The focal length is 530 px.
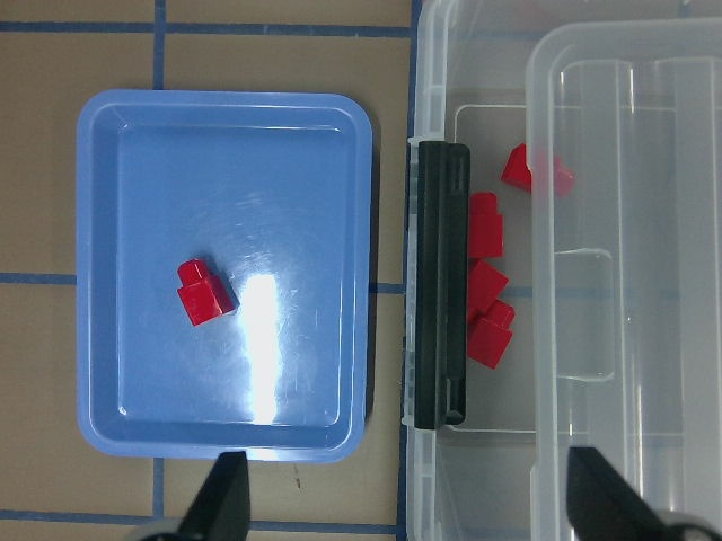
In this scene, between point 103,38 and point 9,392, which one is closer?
point 103,38

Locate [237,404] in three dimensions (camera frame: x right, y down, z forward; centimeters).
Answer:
(-13.0, 13.2, 51.7)

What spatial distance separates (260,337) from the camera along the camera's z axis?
510 mm

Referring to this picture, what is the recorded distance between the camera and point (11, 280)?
0.51 meters

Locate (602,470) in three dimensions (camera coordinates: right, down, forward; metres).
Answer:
(0.057, 0.049, 0.129)

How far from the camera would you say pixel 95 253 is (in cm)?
48.6

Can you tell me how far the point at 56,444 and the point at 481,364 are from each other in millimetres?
430

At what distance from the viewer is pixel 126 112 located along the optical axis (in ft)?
1.57

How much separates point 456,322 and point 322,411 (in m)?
0.24

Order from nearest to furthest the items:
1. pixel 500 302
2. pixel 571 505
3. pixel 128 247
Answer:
pixel 571 505 → pixel 500 302 → pixel 128 247

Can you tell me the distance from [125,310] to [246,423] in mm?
160

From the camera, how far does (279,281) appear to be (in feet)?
1.66

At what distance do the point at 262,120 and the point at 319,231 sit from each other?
4.53 inches

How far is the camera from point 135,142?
0.49 meters

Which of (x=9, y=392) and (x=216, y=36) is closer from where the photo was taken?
(x=216, y=36)

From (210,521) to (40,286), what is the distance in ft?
1.64

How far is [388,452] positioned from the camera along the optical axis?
1.707 ft

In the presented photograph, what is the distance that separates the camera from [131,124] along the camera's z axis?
491 millimetres

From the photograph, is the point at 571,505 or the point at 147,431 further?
the point at 147,431

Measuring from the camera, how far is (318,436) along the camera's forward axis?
0.50 metres

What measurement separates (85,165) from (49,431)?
0.885 feet

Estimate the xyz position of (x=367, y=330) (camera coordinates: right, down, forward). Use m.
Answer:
(-0.003, 0.057, 0.487)

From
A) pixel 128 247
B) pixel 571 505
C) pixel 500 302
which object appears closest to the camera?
pixel 571 505
